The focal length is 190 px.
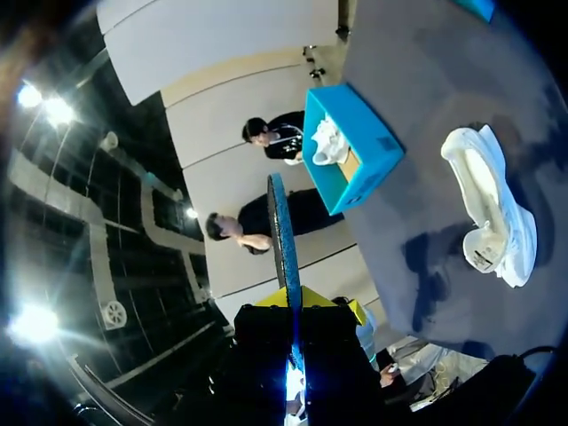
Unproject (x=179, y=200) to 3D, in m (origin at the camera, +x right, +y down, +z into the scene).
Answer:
(-3.252, -0.509, 4.486)

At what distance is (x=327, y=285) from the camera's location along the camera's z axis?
166.0 centimetres

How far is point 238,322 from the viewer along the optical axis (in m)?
0.076

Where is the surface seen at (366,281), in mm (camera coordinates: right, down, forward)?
(708, 643, 1728)

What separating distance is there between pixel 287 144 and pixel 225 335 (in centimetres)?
597.8

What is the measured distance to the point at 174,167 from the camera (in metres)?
4.041

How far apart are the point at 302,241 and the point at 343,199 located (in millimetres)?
1145

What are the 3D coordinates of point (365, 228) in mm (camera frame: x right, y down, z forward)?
(303, 45, 784)

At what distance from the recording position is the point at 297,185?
2.007m

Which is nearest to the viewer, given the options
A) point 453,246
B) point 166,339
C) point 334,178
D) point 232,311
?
point 453,246

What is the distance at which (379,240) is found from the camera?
2.274 feet

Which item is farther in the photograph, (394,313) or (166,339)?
(166,339)

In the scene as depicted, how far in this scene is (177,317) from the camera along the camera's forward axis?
11.689 ft

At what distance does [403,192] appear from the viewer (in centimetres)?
46.3

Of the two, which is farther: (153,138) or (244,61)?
(153,138)

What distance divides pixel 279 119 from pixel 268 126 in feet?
0.363

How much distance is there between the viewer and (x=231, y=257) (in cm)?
170.5

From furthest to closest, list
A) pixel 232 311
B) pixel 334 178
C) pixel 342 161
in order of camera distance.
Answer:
pixel 232 311, pixel 334 178, pixel 342 161

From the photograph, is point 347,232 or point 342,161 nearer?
point 342,161

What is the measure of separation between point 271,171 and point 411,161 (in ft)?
5.595

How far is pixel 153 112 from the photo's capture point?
2.727 m

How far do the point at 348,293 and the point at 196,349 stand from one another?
4674 mm

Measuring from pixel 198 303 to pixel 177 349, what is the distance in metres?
1.694
